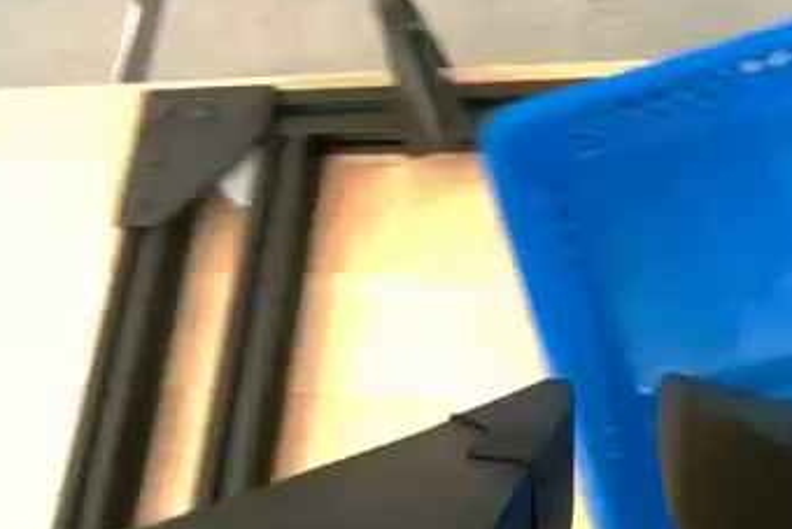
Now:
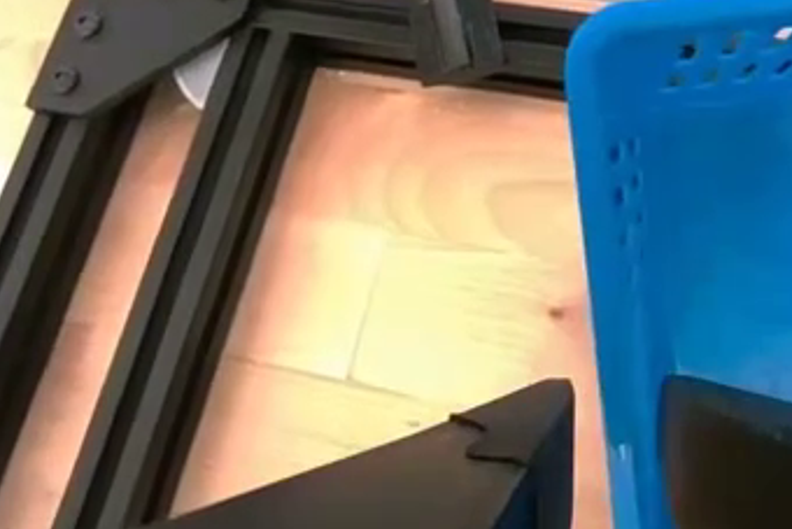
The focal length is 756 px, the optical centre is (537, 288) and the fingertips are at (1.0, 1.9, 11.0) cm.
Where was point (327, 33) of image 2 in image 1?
[332, 130]
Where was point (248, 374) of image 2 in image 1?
[311, 406]
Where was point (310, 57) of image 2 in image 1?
[323, 147]
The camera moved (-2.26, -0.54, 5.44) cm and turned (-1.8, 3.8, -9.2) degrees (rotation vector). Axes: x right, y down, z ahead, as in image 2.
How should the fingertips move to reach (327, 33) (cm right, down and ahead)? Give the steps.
Same point in image 1: (332, 130)
Lens distortion: small
With the camera's turn undone = (332, 130) rotated by (1.8, -3.8, 9.2) degrees = (306, 66)
Disparity in y = 66 - 33 = 33 px
Pixels from centre = 66 - 288 = -222 px
Depth = (focal length · move down - pixels from centre · move ahead) / disparity = (756 · (-0.54) - (-222) · 5.44) / 33 = (-408.24 - (-1207.68)) / 33 = 799.44 / 33 = 24.2 cm
Right of the camera = (x - centre x) · depth / focal length = (327 - 537) · 24.2 / 756 = -6.7 cm
Down from the camera = (y - centre y) · depth / focal length = (33 - 288) · 24.2 / 756 = -8.2 cm
From the fingertips = (right, down, depth) - fingertips = (-6.7, -8.2, 24.2) - (1.0, 1.9, 11.0) = (-7.7, -10.1, 13.2) cm
Would closing now pinch that exact spot? no
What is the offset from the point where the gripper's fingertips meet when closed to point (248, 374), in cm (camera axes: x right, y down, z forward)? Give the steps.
Same point in image 1: (311, 406)
Lens distortion: small
With the camera's turn undone = (311, 406) rotated by (1.8, -3.8, 9.2) degrees = (242, 342)
Disparity in y = 342 - 374 = -32 px
Pixels from centre = 342 - 288 = 54 px
Depth = (focal length · move down - pixels from centre · move ahead) / disparity = (756 · (-0.54) - 54 · 5.44) / (-32) = (-408.24 - 293.76) / (-32) = -702 / (-32) = 21.9 cm
Right of the camera = (x - centre x) · depth / focal length = (248 - 537) · 21.9 / 756 = -8.4 cm
Down from the camera = (y - centre y) · depth / focal length = (374 - 288) · 21.9 / 756 = 2.5 cm
From the fingertips = (right, down, depth) - fingertips = (-8.4, 2.5, 21.9) - (1.0, 1.9, 11.0) = (-9.4, 0.6, 10.9) cm
Would closing now pinch that exact spot? no
